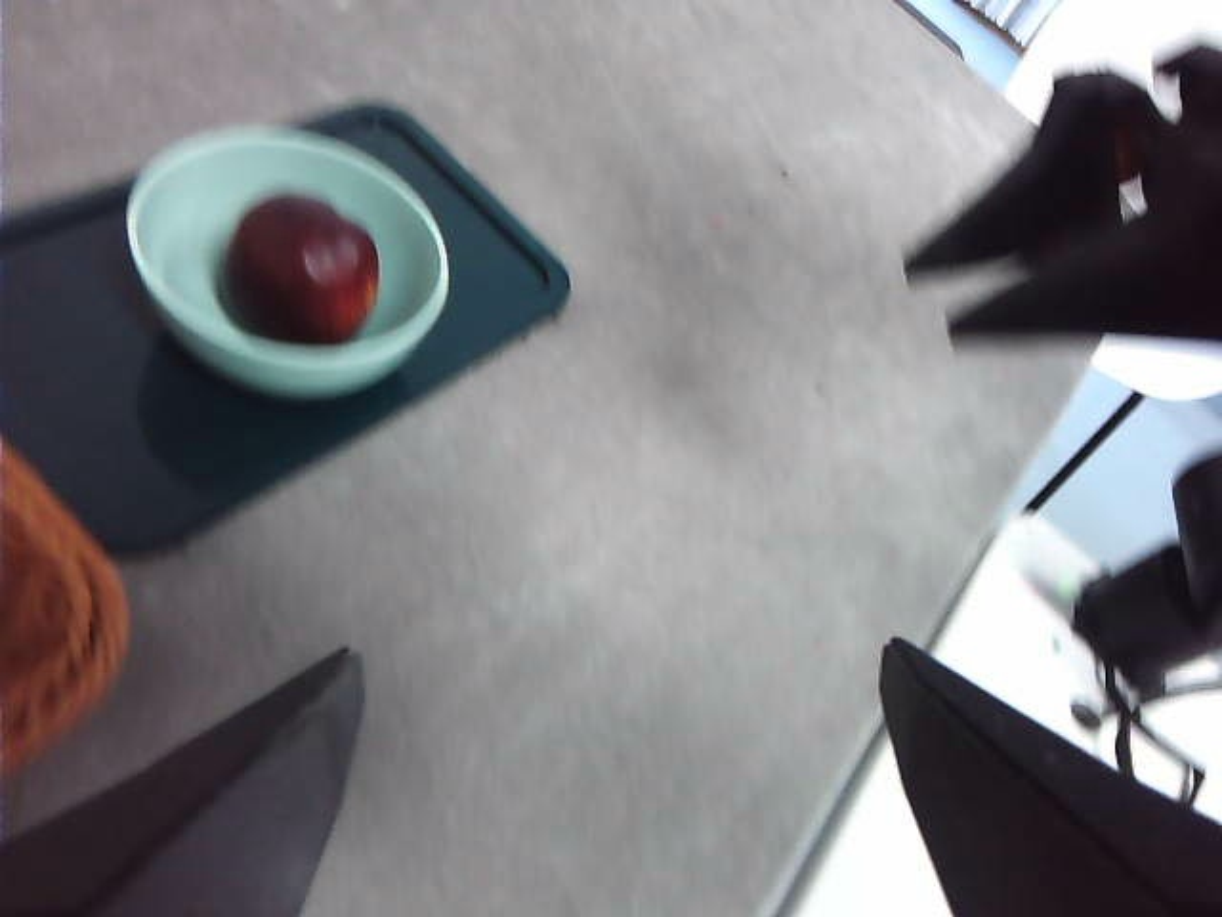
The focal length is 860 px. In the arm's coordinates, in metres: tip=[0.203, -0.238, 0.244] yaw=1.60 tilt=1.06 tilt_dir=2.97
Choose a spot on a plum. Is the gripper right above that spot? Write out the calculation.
Plum: pixel (304, 268)
Going straight down, the gripper lands: below the image
Gap right in the image ~ -0.086 m
Gap up in the image ~ 0.226 m
Image right, in the arm's axes = (cos(yaw), sin(yaw)) = (cos(1.60), sin(1.60)) = (-0.029, 1.000)
Image up, in the arm's axes = (-sin(yaw), cos(yaw)) = (-1.000, -0.029)
Move = gap right * image right + gap up * image up = -0.086 * (-0.029, 1.000) + 0.226 * (-1.000, -0.029) = (-0.224, -0.093) m
Goal = tip + move = (0.203, -0.238) + (-0.224, -0.093) = (-0.021, -0.331) m
Length of the move = sqrt((-0.224)**2 + (-0.093)**2) = 0.243 m
Lined up (within 0.02 m)? 0.243 >= 0.02, so no
